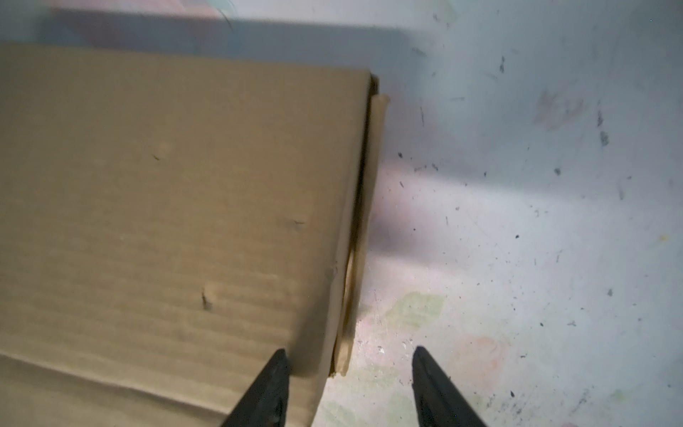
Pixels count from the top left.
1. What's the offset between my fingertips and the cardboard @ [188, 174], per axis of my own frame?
Shift 7.7 centimetres to the left, 5.4 centimetres up and 5.6 centimetres forward.
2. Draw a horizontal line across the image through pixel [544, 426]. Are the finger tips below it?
No.
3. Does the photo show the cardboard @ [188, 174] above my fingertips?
Yes.
